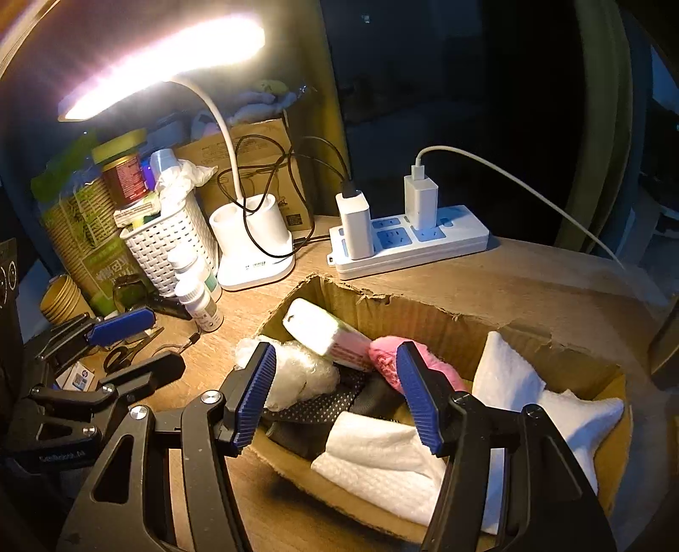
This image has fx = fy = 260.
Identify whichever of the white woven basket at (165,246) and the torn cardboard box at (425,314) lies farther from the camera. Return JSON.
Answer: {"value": "white woven basket"}
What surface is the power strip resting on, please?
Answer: The power strip is resting on a wooden table.
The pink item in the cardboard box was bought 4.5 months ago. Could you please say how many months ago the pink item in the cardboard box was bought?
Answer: 4.5 months ago
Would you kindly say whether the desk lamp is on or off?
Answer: It's on
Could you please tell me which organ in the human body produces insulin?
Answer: The pancreas
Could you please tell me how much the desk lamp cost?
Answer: Can't tell from the photo
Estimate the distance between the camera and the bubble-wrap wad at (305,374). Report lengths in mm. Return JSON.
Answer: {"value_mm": 147}
